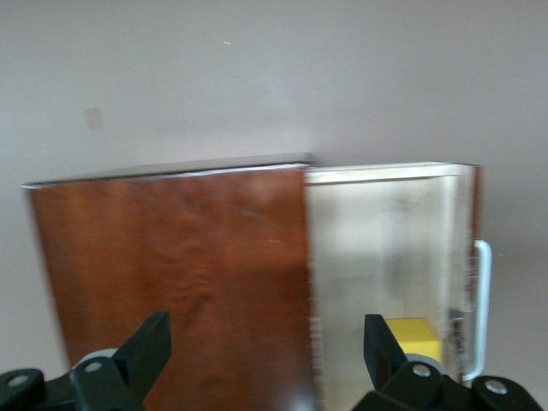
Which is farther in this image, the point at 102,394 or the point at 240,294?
the point at 240,294

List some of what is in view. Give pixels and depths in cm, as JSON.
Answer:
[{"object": "block", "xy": [414, 336], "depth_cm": 35.8}, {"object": "drawer", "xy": [377, 248], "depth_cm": 38.2}]

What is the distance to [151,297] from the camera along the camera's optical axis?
31.4 centimetres

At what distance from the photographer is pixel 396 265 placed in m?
0.385

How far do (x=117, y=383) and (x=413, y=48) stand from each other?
48.6cm

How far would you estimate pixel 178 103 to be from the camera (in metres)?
0.482

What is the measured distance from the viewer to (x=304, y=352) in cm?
31.1

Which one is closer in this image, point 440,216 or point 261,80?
point 440,216

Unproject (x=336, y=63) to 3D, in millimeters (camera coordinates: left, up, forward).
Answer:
(-82, 198, 450)

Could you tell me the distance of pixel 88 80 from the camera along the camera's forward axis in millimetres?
488

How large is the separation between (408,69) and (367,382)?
412 mm

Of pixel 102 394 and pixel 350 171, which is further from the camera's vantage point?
pixel 350 171

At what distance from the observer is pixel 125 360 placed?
4.60 inches

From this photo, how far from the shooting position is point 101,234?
0.306 meters

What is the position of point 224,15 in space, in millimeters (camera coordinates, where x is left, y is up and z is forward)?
(71, 265, 452)

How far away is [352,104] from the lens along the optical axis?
45.8 centimetres

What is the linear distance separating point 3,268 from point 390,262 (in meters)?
0.635

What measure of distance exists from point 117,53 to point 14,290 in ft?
1.464
